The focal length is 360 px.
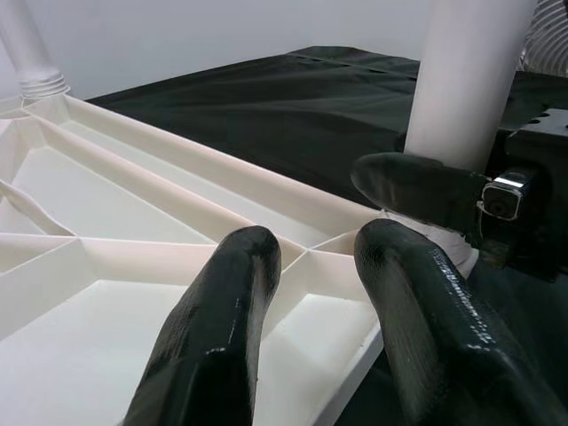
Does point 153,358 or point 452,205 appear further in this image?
point 452,205

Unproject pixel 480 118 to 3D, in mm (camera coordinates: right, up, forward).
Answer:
(76, 37, 139)

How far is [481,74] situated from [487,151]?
3.1cm

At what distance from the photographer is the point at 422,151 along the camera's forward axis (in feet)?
0.51

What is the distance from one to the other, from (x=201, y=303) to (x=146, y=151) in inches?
11.30

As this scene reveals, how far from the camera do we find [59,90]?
399 millimetres

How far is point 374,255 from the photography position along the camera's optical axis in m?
0.08

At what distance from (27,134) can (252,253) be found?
37.7cm

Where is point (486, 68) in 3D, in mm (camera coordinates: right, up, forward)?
(74, 53, 132)

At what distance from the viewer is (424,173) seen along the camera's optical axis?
137 millimetres

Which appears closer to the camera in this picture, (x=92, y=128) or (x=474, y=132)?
(x=474, y=132)

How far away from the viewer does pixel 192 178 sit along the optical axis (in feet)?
0.90

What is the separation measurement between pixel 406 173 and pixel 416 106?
3.5cm

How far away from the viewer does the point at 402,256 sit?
73mm

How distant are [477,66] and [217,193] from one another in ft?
0.57

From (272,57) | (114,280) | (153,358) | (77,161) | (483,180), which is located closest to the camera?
(153,358)

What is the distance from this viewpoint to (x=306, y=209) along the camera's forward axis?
8.52 inches

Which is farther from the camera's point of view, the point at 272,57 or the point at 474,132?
the point at 272,57

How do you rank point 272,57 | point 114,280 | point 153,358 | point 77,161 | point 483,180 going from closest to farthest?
point 153,358
point 483,180
point 114,280
point 77,161
point 272,57

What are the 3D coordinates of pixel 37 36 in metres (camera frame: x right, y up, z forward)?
(-0.264, 0.186, 0.377)

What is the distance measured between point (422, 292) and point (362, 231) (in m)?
0.03

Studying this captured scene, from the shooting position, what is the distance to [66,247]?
0.17 m

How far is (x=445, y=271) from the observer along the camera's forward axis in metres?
0.07
